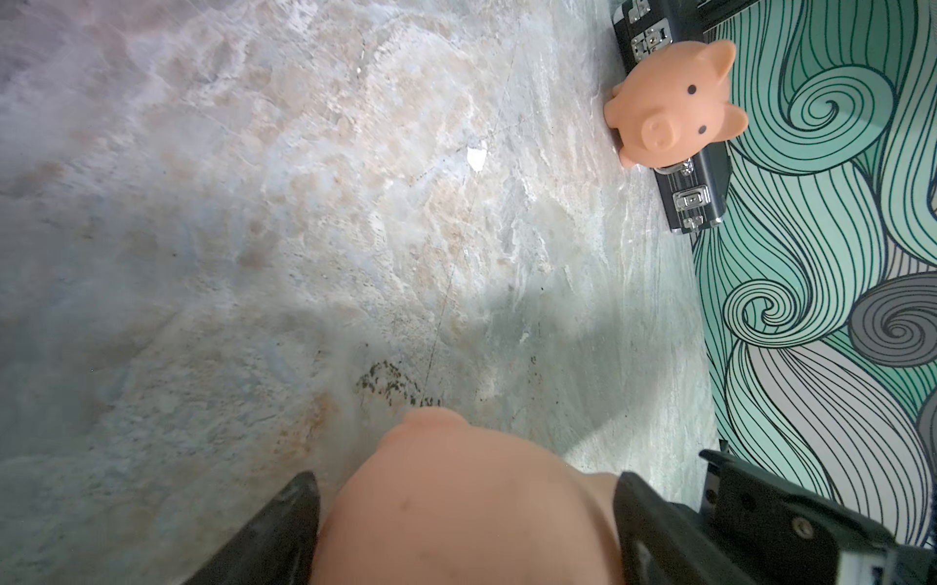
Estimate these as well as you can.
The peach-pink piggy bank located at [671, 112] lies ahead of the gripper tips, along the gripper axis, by 0.294 m.
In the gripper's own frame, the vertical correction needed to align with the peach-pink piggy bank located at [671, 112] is 0.095 m up.
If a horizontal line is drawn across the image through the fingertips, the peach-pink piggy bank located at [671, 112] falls above it.
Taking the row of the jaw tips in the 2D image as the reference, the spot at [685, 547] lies below it.
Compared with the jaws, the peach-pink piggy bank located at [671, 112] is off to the right.
